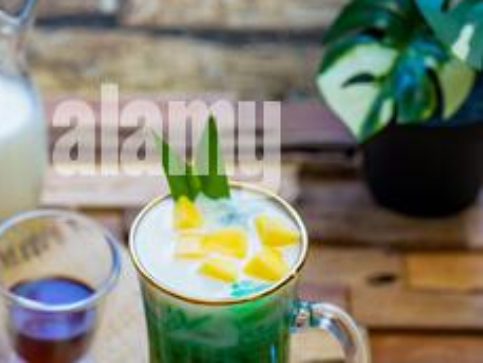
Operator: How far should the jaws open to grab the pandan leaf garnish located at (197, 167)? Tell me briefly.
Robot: Something like 2.6cm.
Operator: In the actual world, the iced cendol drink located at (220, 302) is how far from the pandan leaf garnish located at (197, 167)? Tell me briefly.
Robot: Roughly 7.9cm.
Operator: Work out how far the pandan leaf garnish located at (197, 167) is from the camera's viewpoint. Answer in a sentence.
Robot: I'd say 111.6cm.
